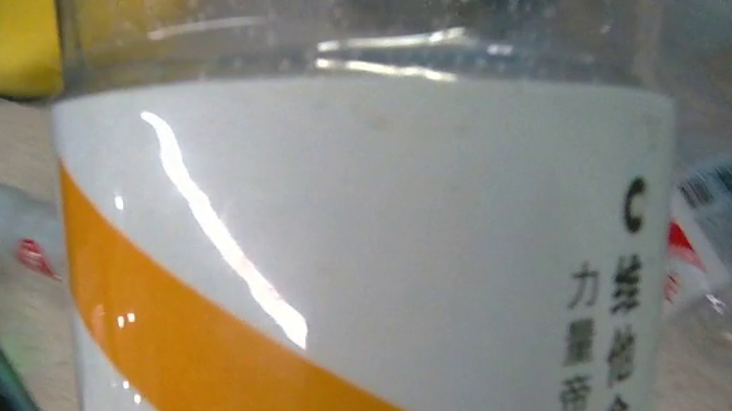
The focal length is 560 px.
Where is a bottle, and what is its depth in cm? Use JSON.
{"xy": [356, 335], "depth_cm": 4.4}
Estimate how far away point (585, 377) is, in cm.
4.9
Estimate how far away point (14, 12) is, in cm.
13.2
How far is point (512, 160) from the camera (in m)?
0.044
